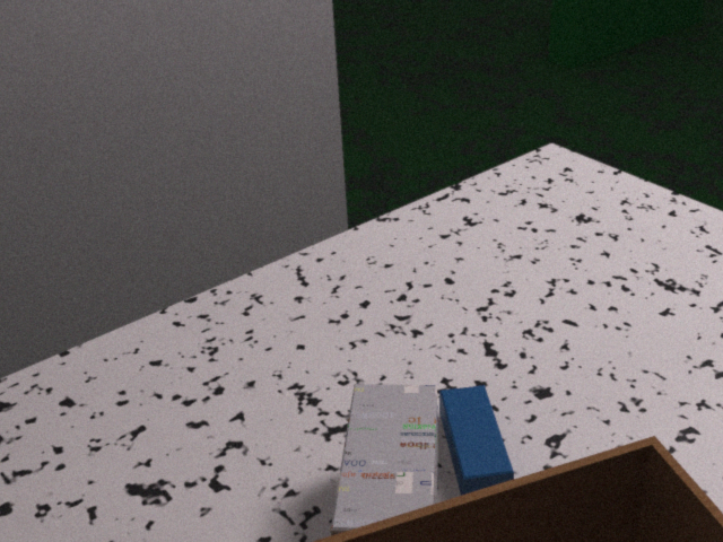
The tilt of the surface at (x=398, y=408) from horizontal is 0°.
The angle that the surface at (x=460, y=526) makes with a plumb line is 0°.
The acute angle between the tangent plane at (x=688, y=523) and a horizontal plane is 90°.
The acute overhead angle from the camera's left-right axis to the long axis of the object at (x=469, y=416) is 84°.
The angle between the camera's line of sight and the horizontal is 32°.
